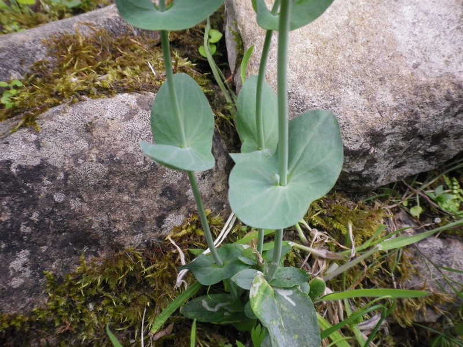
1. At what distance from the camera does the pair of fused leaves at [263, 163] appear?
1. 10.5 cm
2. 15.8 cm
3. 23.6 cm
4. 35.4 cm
3.
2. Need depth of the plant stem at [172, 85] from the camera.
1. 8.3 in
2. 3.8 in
1.
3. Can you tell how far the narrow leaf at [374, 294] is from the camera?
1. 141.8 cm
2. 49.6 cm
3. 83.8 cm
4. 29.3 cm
4.
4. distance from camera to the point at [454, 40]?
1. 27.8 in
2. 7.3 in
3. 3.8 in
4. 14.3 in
4.
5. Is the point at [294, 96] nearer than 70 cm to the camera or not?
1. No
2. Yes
2.
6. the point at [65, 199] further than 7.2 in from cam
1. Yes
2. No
1.
